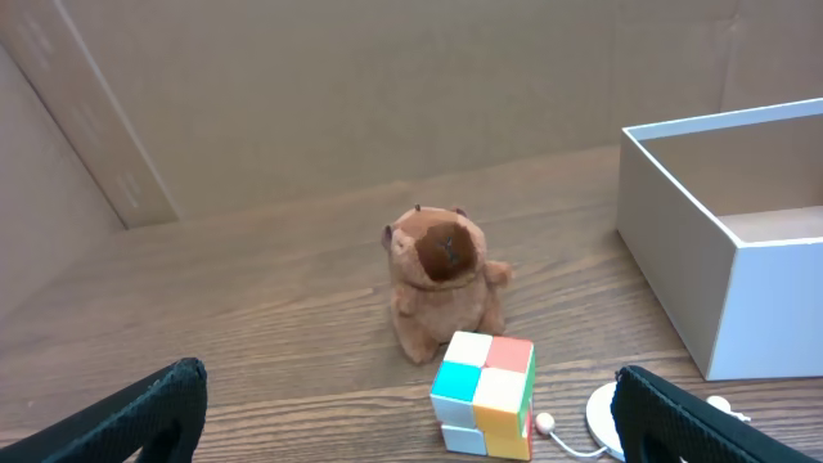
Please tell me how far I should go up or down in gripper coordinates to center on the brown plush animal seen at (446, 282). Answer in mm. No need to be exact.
For the arm to point straight at the brown plush animal seen at (446, 282), its up/down shift in the tool frame is 80 mm down.
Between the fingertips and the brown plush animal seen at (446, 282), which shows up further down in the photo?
In the photo, the fingertips appear further down.
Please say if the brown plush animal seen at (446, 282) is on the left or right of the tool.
Right for the brown plush animal seen at (446, 282).
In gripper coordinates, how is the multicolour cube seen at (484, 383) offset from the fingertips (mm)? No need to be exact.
Looks like 40 mm right, 103 mm down and 98 mm forward.
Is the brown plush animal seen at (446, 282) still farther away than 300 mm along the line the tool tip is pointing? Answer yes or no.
no
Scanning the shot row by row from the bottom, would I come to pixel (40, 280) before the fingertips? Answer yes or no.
No.
